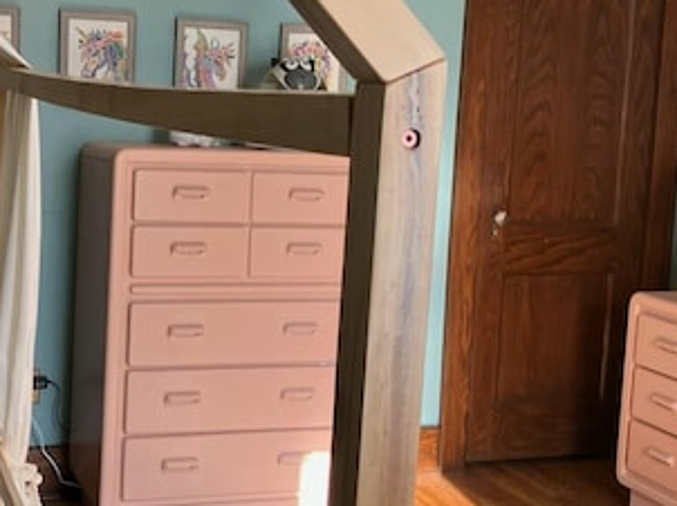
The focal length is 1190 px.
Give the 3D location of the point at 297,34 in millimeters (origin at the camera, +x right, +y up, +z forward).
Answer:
(-140, 740, 3997)

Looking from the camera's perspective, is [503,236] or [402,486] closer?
[402,486]

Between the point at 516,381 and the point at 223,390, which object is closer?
the point at 223,390

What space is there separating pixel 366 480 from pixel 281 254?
2.66 m

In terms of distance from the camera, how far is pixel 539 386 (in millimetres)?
4581

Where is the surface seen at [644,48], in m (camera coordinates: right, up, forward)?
(1.13, 0.77, 4.53)

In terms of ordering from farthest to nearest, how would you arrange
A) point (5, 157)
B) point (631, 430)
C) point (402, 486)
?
1. point (631, 430)
2. point (5, 157)
3. point (402, 486)

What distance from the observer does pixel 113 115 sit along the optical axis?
158 centimetres

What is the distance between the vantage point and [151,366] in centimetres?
351

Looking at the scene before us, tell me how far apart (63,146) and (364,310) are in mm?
2976

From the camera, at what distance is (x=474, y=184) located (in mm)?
4330

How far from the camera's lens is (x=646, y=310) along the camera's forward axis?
161 inches

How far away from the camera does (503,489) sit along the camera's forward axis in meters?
4.33

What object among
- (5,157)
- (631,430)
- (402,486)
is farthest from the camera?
(631,430)

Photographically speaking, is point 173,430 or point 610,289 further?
point 610,289

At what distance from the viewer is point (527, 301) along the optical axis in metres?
4.51

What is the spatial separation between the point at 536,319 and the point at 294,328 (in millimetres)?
1218

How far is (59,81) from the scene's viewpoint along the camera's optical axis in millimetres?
2040

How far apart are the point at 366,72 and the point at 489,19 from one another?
3428 millimetres

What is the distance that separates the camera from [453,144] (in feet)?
14.0

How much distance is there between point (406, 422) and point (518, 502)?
334 cm

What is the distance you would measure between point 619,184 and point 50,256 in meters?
2.14

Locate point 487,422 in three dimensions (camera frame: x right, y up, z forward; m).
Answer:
(0.55, -0.62, 4.52)
